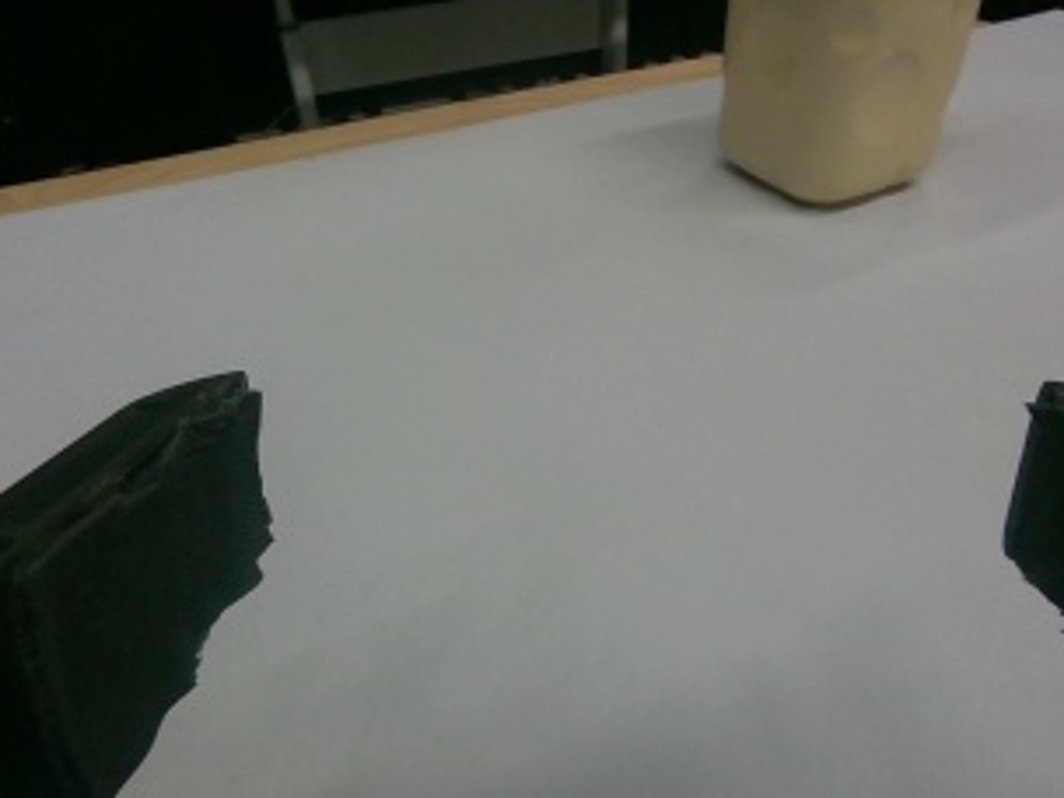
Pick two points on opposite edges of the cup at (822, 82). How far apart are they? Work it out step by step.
Actual span ≈ 9.7 cm
Opposite edges: (726, 82), (953, 82)
Span in pixels = 953 - 726 = 227 px
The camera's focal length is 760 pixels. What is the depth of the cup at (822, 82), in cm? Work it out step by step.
Depth = focal length × actual span / span in pixels = 760 × 9.7 / 227 = 32.5 cm
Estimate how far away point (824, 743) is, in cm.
15.8
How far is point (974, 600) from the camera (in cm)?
18.4
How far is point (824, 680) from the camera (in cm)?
16.9
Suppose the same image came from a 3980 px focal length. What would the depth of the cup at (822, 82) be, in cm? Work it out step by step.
Depth = focal length × actual span / span in pixels = 3980 × 9.7 / 227 = 170.1 cm
